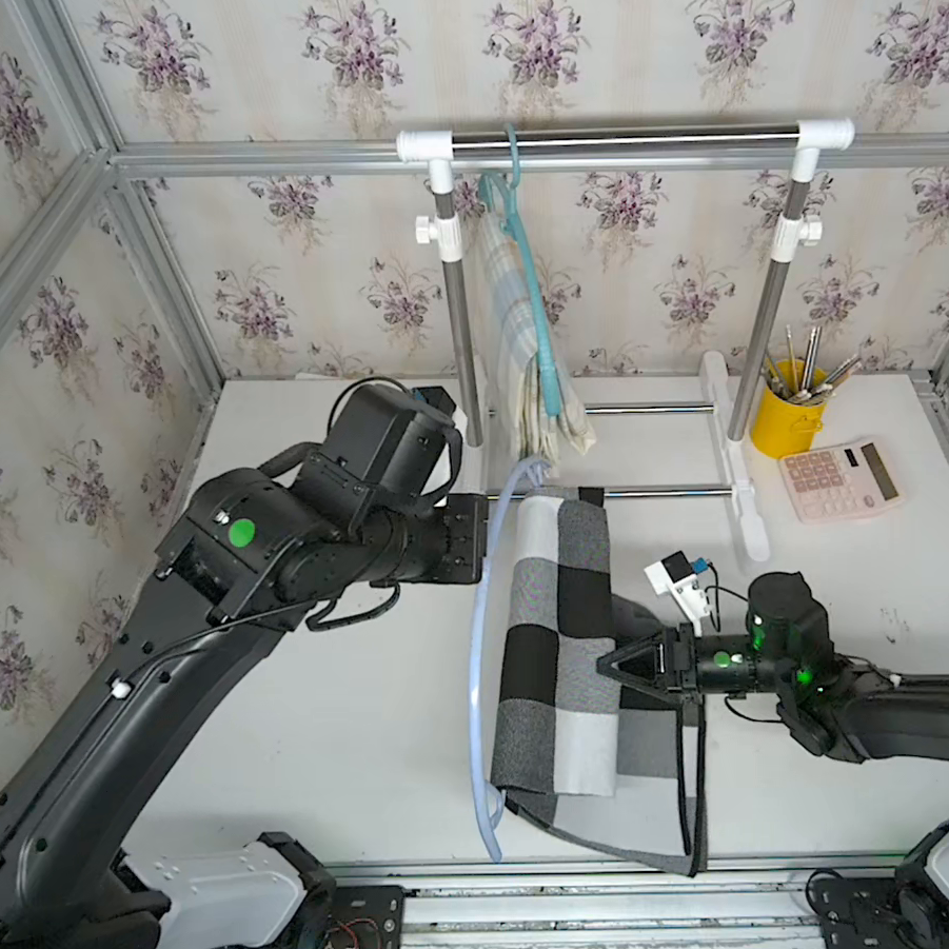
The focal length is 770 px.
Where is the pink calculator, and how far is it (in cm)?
(854, 478), 108.0 cm
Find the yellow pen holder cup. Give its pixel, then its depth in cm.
(789, 411), 105.5 cm
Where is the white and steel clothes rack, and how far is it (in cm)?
(436, 151), 73.9 cm
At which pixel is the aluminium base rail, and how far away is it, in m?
(600, 929), 0.760 m
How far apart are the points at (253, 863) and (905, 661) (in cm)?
74.3
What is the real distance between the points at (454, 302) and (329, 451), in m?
0.460
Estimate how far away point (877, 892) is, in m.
0.760
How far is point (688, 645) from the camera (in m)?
0.729
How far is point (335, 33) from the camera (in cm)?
88.3
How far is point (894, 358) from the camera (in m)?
1.269
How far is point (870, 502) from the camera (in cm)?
105.4
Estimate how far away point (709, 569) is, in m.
0.798
